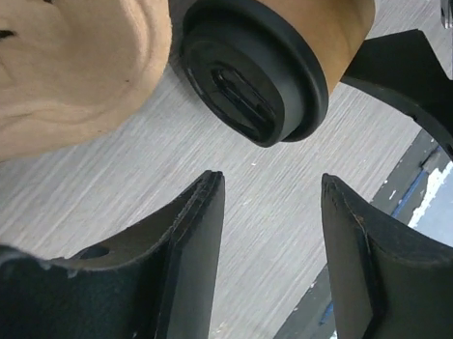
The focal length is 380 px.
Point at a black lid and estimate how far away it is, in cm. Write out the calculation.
Position in the image: (252, 68)
Endpoints: (190, 7), (313, 130)
Apparent span = √((313 - 190)² + (130 - 7)²) = 174 px
Physical span ≈ 8.3 cm
Depth = focal length × physical span / apparent span = 380 × 8.3 / 174 = 18.1 cm
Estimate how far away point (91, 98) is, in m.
0.134
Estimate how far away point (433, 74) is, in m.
0.219
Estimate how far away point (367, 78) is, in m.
0.230
